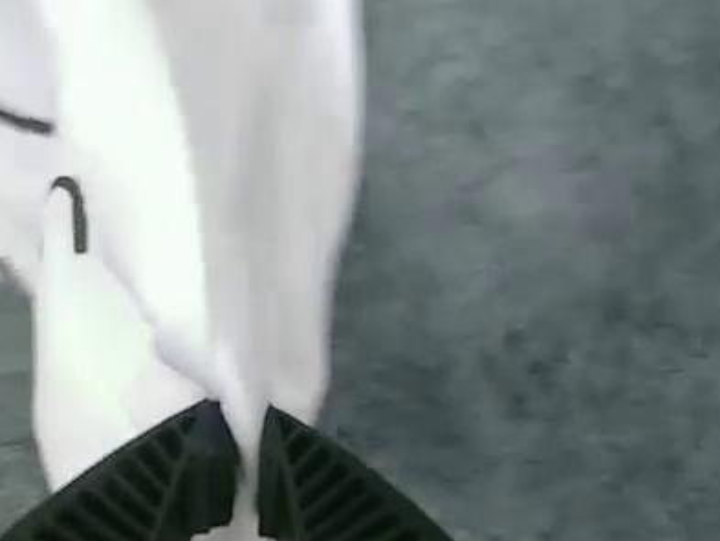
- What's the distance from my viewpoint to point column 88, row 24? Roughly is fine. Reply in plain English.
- Close to 14 cm.
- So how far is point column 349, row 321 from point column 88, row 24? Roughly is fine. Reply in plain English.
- That's roughly 8 cm.
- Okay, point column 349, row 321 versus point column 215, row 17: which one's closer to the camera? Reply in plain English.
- Point column 215, row 17 sits closer.
